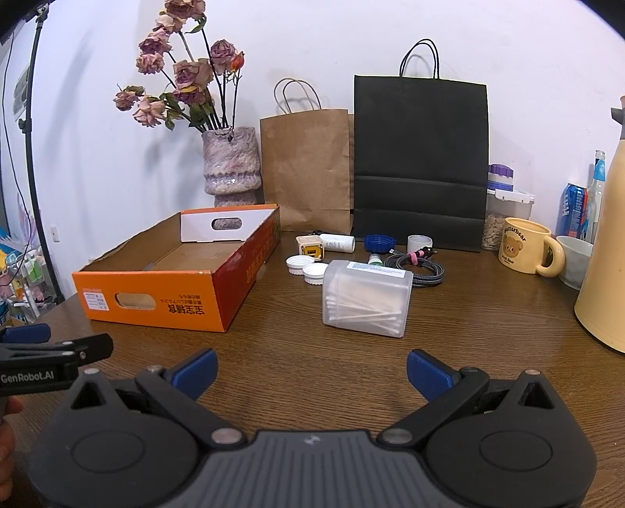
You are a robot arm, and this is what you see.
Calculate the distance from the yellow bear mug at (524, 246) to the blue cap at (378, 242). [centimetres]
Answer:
My estimate is 26.3 centimetres.
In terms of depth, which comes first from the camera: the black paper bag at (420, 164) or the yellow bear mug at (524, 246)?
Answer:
the yellow bear mug
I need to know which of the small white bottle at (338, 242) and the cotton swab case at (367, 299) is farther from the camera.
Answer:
I'd go with the small white bottle.
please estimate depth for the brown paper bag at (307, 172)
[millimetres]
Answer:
578 millimetres, roughly.
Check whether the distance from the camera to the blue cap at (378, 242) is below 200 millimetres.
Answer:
No.
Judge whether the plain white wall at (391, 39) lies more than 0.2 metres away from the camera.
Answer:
Yes.
